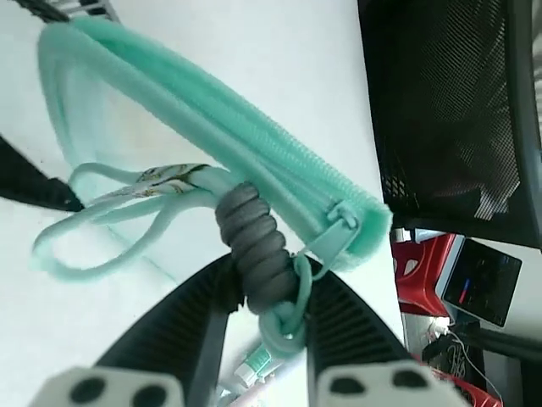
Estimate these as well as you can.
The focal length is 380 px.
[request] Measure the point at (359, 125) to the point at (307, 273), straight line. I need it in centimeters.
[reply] 35.8
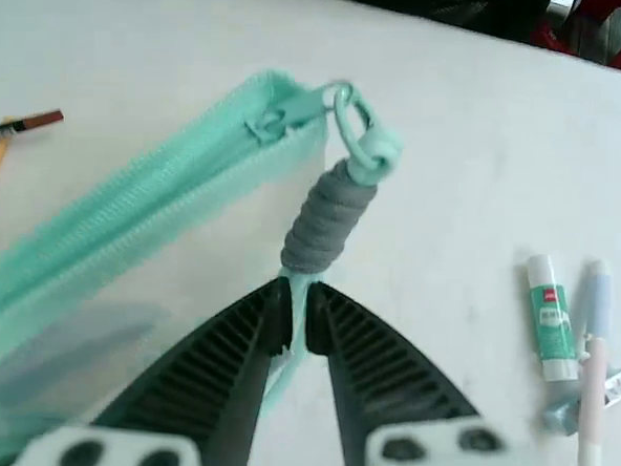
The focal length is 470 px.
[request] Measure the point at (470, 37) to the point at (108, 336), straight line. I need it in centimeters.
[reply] 37.2
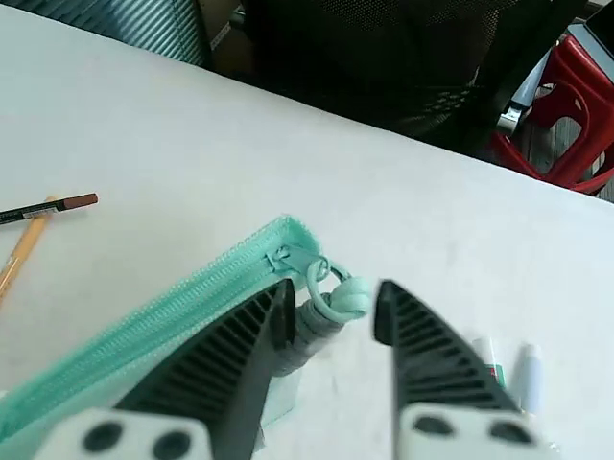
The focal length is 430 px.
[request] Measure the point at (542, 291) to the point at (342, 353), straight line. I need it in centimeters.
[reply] 19.7
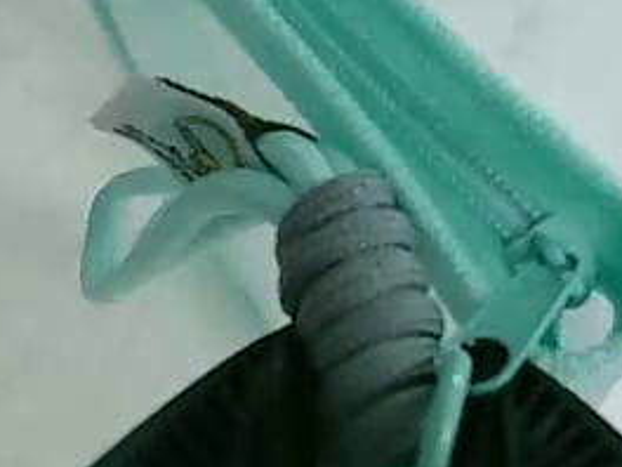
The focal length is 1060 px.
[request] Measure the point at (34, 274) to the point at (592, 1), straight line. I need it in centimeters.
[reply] 24.1
